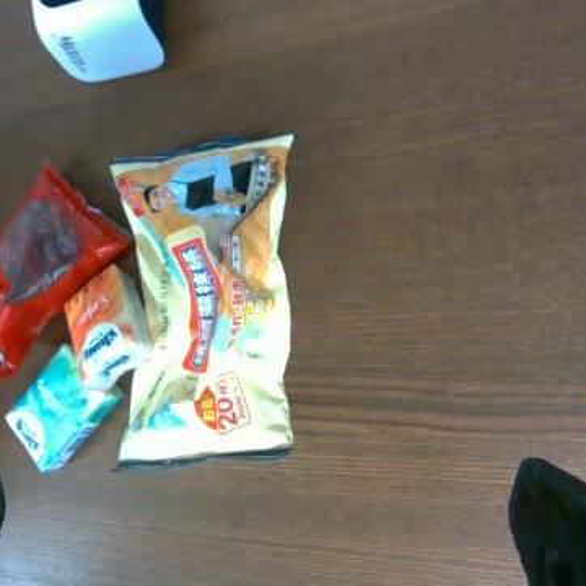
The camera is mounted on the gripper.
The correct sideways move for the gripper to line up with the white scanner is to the left.
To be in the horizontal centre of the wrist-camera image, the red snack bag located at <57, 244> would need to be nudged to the right.
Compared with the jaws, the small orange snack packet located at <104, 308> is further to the left in the image.
